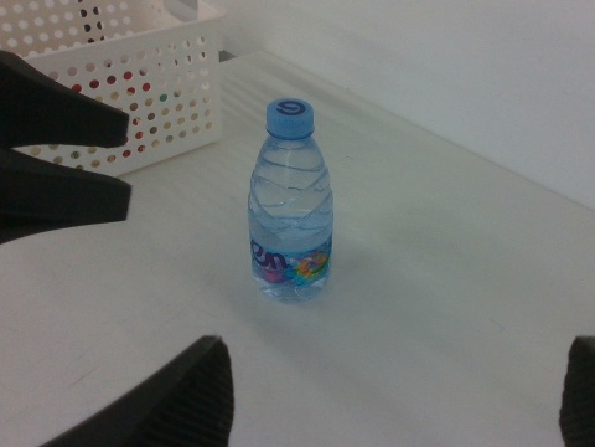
Q1. Determine whether the gripper is lined up with the bottle to a tolerance of 0.047 metres. (Y/N)
A1. N

Q2. how far do I still have to push forward to be even with the bottle
A2. 0.275 metres

Q3. please estimate depth for the shiny printed label
A3. 0.427 metres

Q4. L/R offset to the shiny printed label from the tips?
A4. left 0.070 metres

